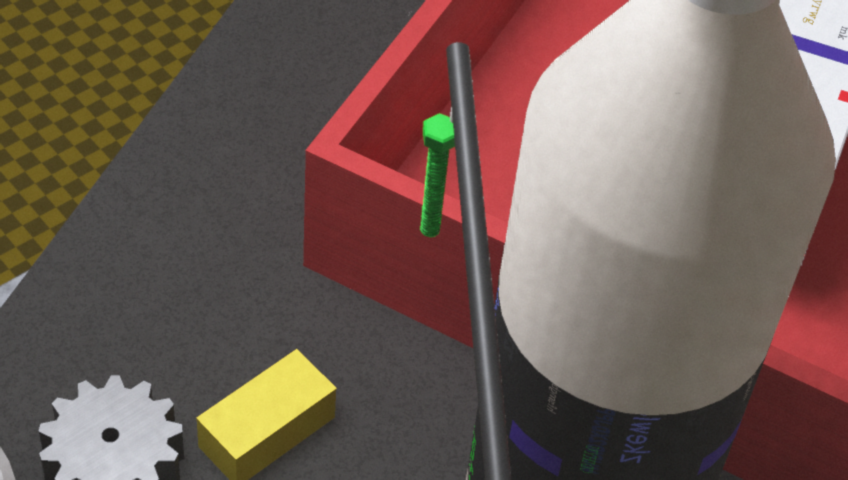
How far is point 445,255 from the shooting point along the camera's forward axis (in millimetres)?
702

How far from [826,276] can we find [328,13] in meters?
0.265

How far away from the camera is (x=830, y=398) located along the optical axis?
2.118 feet

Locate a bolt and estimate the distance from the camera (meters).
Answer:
(436, 171), 0.418 meters

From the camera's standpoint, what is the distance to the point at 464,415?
717 mm

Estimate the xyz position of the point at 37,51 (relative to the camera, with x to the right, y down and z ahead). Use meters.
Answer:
(-0.444, -0.216, 2.048)

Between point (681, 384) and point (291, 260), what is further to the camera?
point (291, 260)

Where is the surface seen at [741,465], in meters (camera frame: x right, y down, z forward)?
(0.125, 0.089, 0.701)

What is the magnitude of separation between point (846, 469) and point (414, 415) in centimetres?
16.9

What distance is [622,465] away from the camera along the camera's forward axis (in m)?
0.561

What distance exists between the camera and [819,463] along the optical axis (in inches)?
26.60

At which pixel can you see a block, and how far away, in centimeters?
[266,417], 68.5 centimeters

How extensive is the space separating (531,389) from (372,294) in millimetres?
202

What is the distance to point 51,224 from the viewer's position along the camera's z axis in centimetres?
189.5

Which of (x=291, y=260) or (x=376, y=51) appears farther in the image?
(x=376, y=51)

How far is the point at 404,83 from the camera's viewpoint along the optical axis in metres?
0.746

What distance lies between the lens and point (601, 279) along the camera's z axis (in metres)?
0.494

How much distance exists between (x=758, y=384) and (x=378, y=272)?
0.541 feet

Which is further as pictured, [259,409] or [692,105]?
[259,409]
